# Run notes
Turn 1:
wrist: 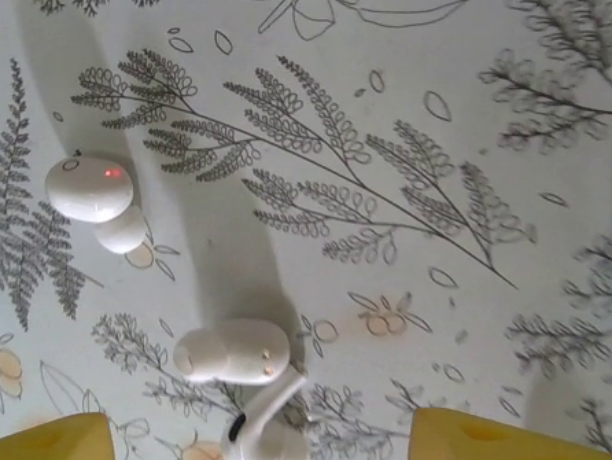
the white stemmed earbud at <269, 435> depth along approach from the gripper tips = 30 mm.
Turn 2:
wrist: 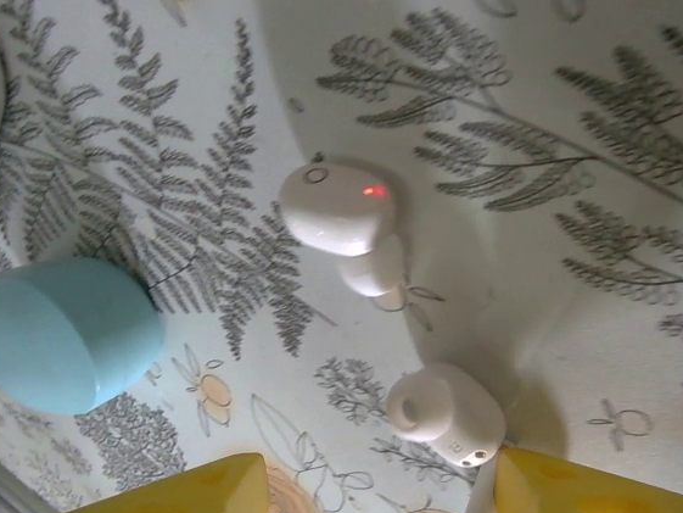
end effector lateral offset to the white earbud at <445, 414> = Right by 12 mm.
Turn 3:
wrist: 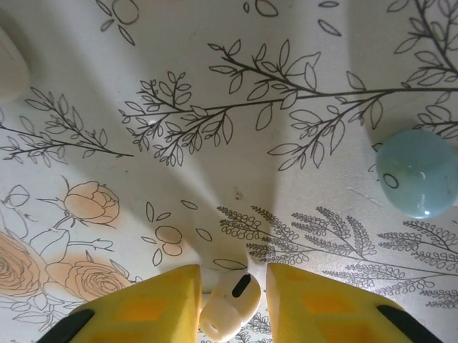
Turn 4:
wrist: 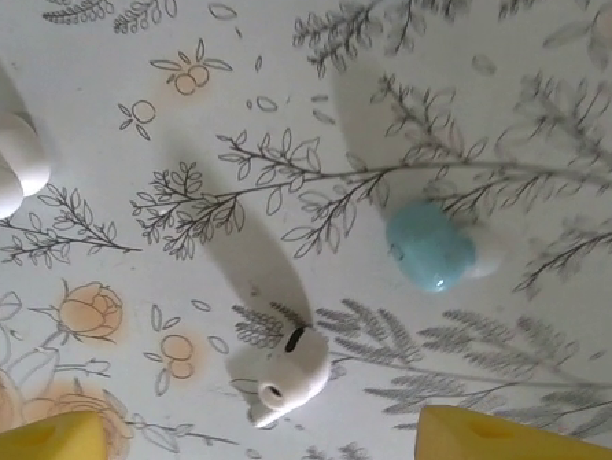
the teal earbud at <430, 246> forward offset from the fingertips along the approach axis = 37 mm.
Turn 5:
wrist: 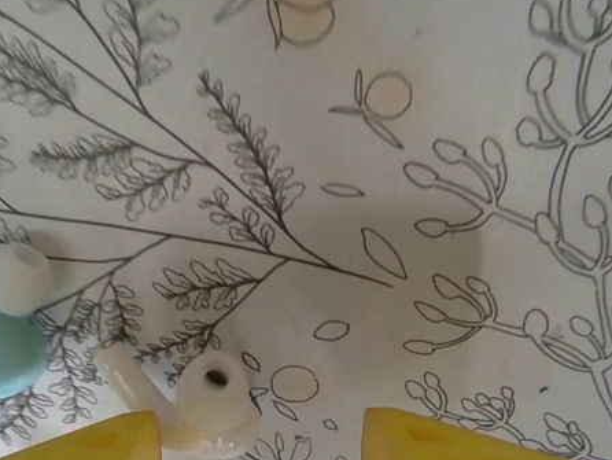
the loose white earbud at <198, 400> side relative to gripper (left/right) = Left.
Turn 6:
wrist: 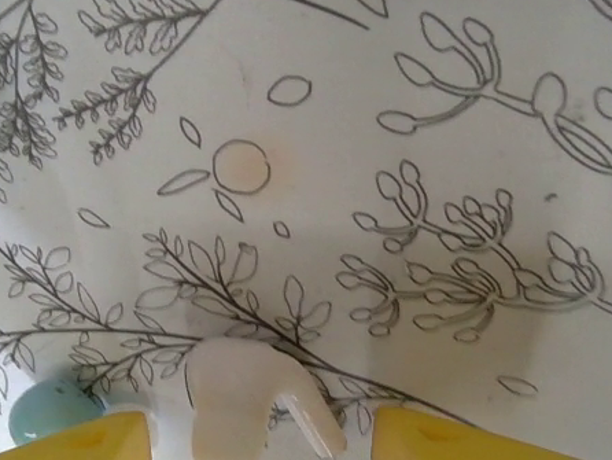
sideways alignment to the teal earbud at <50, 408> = Left by 39 mm.
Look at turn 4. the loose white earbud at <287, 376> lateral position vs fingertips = Right by 7 mm.
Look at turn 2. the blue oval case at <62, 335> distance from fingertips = 83 mm.
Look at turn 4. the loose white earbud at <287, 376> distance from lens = 127 mm.
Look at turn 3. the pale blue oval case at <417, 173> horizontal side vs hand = Right.
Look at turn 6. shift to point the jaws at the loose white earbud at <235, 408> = Left by 5 mm, up by 5 mm.
